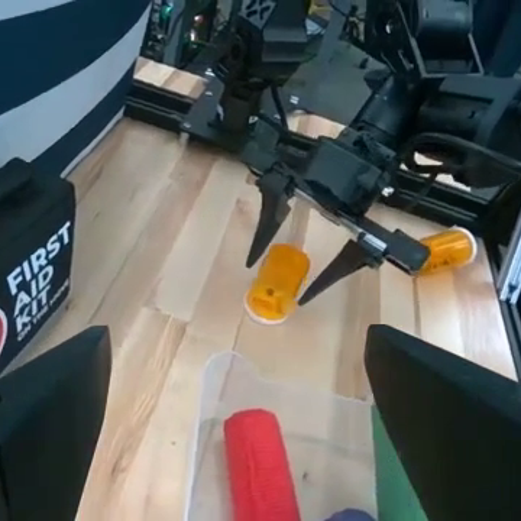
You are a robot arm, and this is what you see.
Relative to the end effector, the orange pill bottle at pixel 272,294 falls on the right.
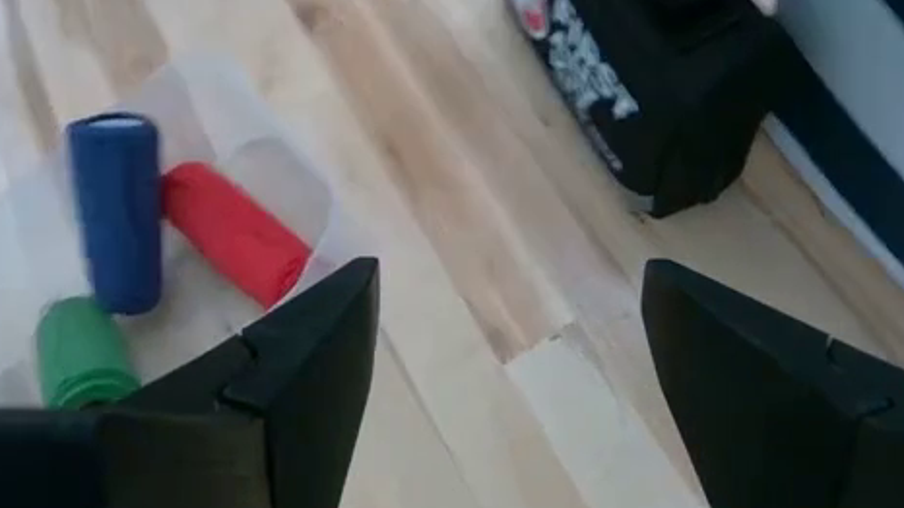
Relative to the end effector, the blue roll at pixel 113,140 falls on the left.
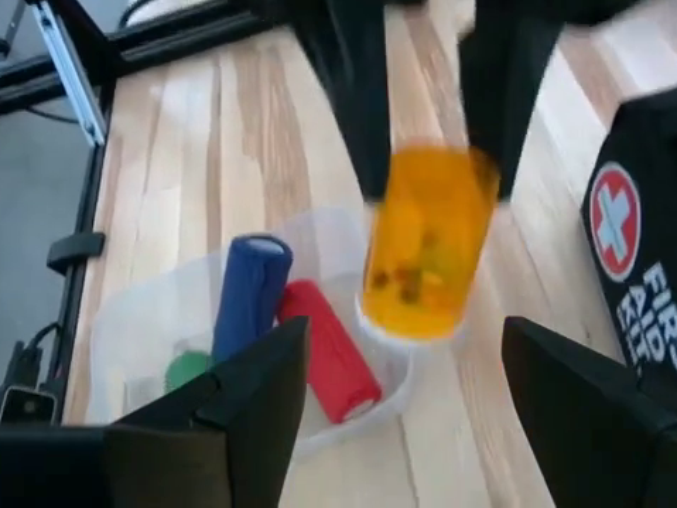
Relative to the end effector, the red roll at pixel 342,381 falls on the left.
